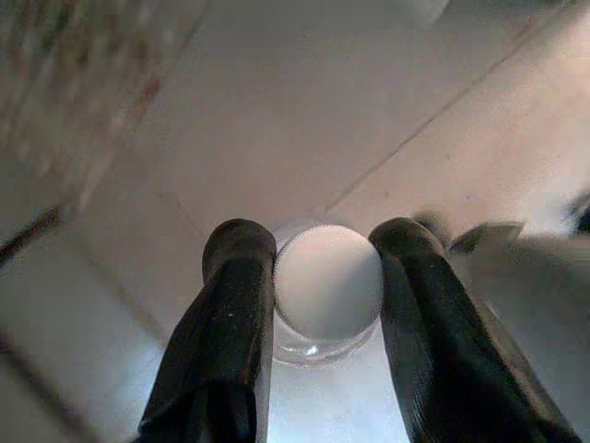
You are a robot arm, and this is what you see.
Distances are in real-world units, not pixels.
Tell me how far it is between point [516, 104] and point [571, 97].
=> About 7.1 centimetres apart.
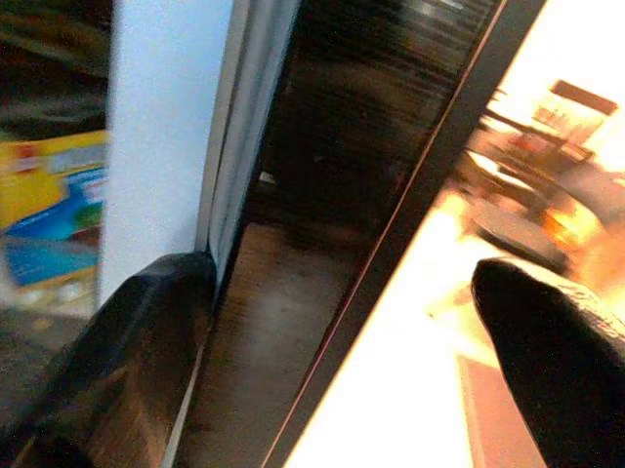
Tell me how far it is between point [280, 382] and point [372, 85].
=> About 7.8 centimetres apart.
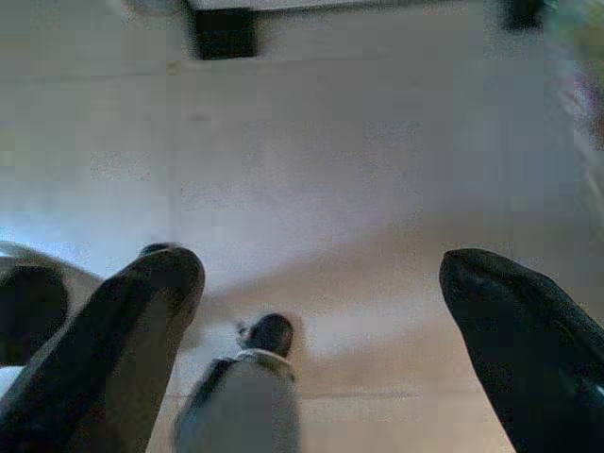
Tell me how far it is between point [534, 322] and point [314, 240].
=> About 57.1 centimetres apart.
